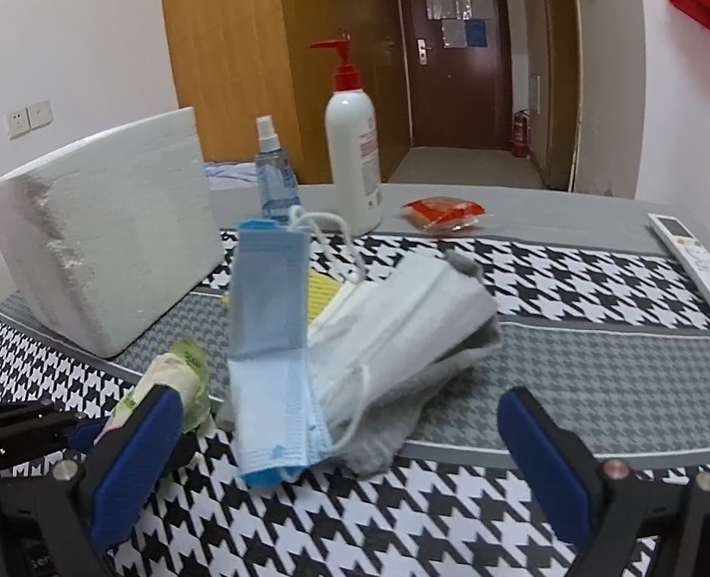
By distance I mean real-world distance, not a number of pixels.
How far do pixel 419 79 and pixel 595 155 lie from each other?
2404 millimetres

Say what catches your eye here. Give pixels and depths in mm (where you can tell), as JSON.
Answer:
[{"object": "remote", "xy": [701, 264]}, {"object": "pump bottle", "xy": [355, 155], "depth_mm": 343}, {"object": "spray bottle", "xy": [274, 177], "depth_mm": 412}, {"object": "red packet", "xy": [441, 214], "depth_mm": 363}, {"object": "blue mask", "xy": [271, 347], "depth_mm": 221}, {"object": "grey cloth", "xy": [419, 403], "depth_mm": 189}]

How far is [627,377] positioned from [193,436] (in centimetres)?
27.0

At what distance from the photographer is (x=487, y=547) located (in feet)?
0.429

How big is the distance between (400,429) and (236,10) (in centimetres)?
158.1

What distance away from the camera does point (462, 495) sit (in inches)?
6.11

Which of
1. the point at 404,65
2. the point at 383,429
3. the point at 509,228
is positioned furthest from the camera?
the point at 404,65

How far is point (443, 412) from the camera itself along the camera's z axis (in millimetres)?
199

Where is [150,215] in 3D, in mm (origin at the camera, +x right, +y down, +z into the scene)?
(-165, -59, 272)

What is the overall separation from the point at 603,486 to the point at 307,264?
0.540 feet

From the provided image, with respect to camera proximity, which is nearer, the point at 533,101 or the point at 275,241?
the point at 275,241

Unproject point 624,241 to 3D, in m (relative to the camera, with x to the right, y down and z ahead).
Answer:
(0.291, -0.049, 0.332)

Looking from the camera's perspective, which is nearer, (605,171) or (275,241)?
(275,241)

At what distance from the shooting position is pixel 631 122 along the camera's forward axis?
0.975m

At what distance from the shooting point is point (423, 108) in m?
3.445

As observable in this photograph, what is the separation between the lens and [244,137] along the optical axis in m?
1.468

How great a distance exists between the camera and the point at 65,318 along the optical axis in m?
0.248

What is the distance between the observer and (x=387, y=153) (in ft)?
9.164
